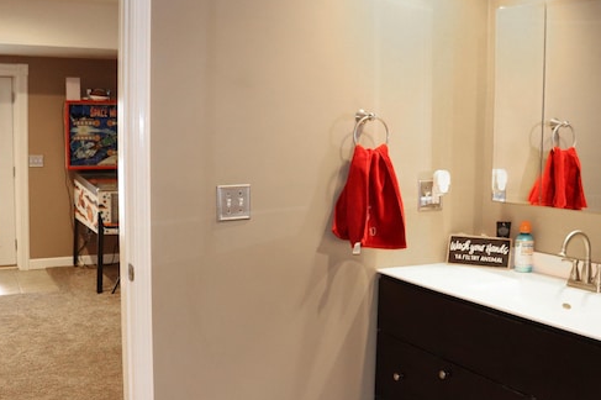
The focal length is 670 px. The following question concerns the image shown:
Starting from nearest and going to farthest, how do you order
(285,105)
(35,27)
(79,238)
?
(285,105) < (35,27) < (79,238)

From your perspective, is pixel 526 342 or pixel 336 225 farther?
pixel 336 225

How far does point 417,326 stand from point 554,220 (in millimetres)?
667

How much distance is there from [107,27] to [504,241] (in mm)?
4434

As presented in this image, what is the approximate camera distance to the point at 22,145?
6540 mm

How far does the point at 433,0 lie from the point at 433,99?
0.38 m

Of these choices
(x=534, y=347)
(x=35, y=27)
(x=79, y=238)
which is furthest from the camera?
(x=79, y=238)

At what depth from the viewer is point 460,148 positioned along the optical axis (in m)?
2.79

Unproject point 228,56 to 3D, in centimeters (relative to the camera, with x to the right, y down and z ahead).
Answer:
(-24, -48, 227)

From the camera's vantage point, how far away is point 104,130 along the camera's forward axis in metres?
6.71

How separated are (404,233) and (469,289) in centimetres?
32

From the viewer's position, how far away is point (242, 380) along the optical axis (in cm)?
239

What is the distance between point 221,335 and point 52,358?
2.12 meters

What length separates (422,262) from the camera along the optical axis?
2732mm

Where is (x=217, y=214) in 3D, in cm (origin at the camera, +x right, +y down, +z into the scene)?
(-28, 5, 229)

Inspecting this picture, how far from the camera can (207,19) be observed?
2.22 metres

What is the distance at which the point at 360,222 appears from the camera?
2.39 meters

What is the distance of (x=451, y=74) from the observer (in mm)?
2738

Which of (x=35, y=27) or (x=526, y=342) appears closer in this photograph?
(x=526, y=342)

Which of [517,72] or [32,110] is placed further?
[32,110]

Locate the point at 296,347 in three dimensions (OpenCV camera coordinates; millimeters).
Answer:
(-14, 545, 2485)

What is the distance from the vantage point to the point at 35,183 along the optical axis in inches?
261

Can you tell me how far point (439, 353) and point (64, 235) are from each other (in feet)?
17.5
